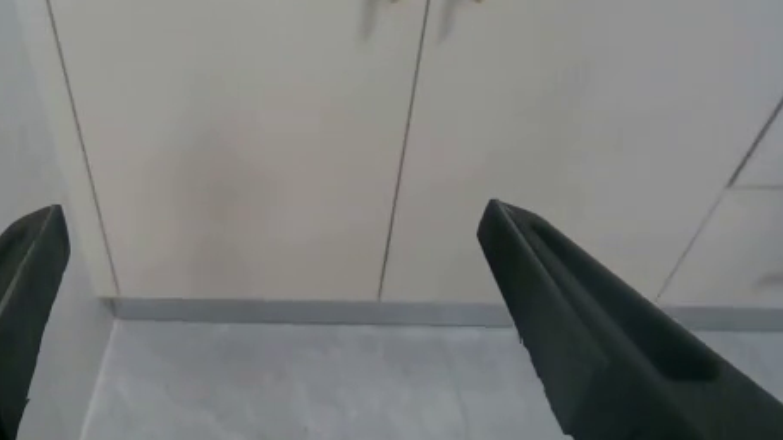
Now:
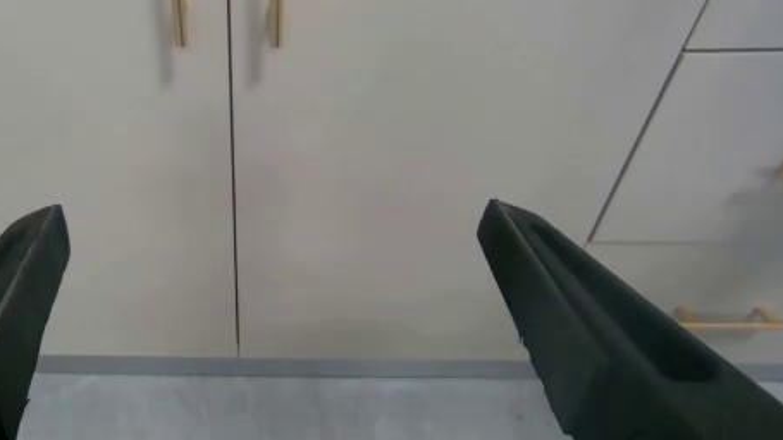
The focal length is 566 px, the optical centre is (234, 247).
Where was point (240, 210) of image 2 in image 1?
[407, 156]
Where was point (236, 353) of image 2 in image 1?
[377, 297]
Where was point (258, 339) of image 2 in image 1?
[402, 283]
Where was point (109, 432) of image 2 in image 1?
[253, 373]
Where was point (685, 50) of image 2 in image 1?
out of view
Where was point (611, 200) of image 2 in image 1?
[750, 143]
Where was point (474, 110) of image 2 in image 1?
[636, 59]
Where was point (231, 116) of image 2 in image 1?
[417, 66]
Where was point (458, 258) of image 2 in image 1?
[598, 202]
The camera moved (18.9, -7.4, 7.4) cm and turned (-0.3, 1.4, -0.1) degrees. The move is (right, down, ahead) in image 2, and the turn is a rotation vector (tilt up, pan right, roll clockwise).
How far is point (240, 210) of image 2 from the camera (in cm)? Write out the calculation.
Same point in image 1: (407, 156)
Lens distortion: small
Corrected for the turn = (407, 156) rotated by (0.3, -1.4, 0.1) degrees = (392, 154)
Disparity in x = 392 - 240 = 152 px
Pixels from centre = 392 - 234 = 158 px
Depth = (focal length * move right - pixels from centre * move ahead) / disparity = (566 * 18.9 - 158 * 7.4) / 152 = (10697.4 - 1169.2) / 152 = 9528.2 / 152 = 62.7 cm
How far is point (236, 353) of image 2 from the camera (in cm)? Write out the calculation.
Same point in image 1: (377, 297)
Lens distortion: small
Corrected for the turn = (377, 297) rotated by (0.3, -1.4, 0.1) degrees = (362, 294)
Disparity in x = 362 - 236 = 126 px
Pixels from centre = 362 - 234 = 128 px
Depth = (focal length * move right - pixels from centre * move ahead) / disparity = (566 * 18.9 - 128 * 7.4) / 126 = (10697.4 - 947.2) / 126 = 9750.2 / 126 = 77.4 cm
